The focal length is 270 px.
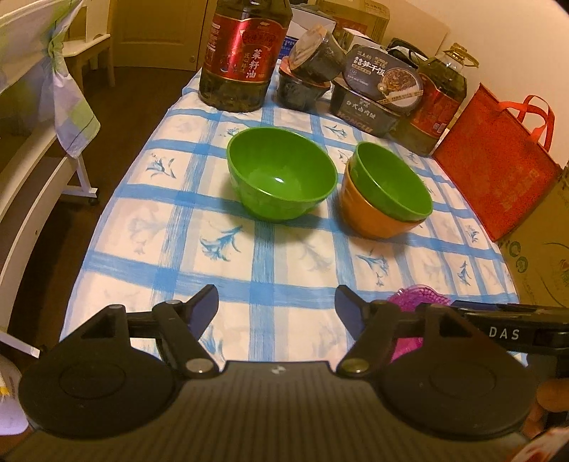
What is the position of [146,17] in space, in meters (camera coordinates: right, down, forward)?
(-0.917, -1.449, 1.246)

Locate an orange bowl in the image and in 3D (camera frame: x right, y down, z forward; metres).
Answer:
(373, 220), at (0.130, -0.007, 0.346)

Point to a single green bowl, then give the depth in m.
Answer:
[281,177], 0.394 m

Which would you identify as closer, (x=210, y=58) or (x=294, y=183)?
(x=294, y=183)

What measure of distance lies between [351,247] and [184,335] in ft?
1.077

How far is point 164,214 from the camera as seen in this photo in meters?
0.322

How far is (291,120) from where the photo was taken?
555 millimetres

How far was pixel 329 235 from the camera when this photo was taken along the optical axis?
0.377 m

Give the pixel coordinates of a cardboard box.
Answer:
[544, 256]

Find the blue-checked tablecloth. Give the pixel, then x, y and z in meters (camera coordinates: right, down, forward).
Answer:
[285,262], at (0.009, 0.047, 0.329)

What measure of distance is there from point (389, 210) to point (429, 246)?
18.4 centimetres

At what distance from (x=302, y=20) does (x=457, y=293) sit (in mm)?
957

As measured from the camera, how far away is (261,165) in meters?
0.385

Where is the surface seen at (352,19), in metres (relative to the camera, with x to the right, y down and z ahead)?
(0.423, -1.168, 1.124)

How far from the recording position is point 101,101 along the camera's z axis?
3.918 feet

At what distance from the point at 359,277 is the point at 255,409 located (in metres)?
0.322

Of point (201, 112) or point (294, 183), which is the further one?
point (201, 112)

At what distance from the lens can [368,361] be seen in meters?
0.062

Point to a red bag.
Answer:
[497, 167]

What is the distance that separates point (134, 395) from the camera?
44mm

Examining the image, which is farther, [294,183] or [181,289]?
[294,183]

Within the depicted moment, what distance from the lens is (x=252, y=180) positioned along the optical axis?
37.4cm
